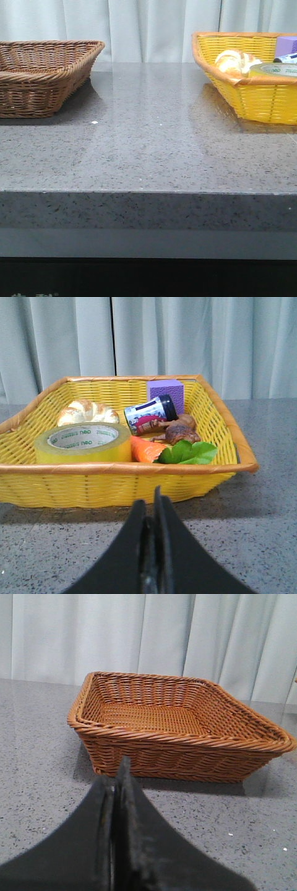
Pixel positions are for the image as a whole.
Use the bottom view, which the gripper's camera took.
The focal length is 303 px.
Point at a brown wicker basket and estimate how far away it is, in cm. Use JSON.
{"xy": [180, 752], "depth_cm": 30.7}
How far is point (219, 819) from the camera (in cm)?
28.7
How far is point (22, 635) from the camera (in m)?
0.737
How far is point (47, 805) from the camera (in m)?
0.282
